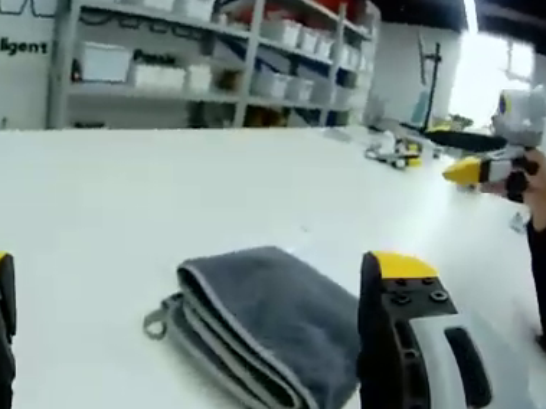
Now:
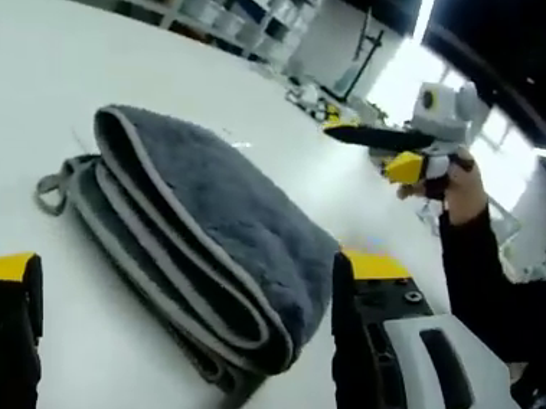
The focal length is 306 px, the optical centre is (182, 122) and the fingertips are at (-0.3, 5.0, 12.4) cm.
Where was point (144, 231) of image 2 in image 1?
[219, 345]
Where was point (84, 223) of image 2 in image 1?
[180, 345]
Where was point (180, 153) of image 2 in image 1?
[244, 283]
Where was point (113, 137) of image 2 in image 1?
[191, 285]
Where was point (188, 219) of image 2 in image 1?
[245, 335]
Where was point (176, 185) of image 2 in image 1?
[238, 311]
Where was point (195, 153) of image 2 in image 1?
[257, 279]
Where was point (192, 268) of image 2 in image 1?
[251, 367]
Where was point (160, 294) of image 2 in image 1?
[233, 385]
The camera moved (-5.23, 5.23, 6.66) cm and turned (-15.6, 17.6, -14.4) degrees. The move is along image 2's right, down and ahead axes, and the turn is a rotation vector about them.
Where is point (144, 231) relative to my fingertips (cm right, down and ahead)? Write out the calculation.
In image 1: (219, 345)
Lens distortion: significant, but it mostly cancels in the depth
Corrected for the turn = (219, 345) rotated by (15.6, -17.6, 14.4) degrees = (85, 232)
Parallax in x = 85 − 144 = -59 px
Pixels from centre = 85 − 182 = -97 px
Depth = (focal length × move right − pixels from centre × move ahead) / parallax = (306 × (-5.23) − (-97) × 6.66) / (-59) = (-1600.38 − (-646.02)) / (-59) = -954.36 / (-59) = 16.2 cm
Right of the camera ≈ -2.1 cm
Down from the camera ≈ 6.0 cm
Offset = (right, down, depth) − fingertips = (-2.1, 6.0, 16.2) − (-0.3, 5.0, 12.4) = (-1.8, 1.0, 3.8) cm
Would the fingertips close on that exact spot? no
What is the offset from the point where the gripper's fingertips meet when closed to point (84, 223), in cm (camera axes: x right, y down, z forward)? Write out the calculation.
In image 1: (180, 345)
Lens distortion: too large to triangulate
Depth ≈ 18.8 cm
Right of the camera ≈ -6.5 cm
Down from the camera ≈ 6.7 cm
Offset = (right, down, depth) − fingertips = (-6.5, 6.7, 18.8) − (-0.3, 5.0, 12.4) = (-6.2, 1.7, 6.4) cm
Would the fingertips close on that exact spot? no
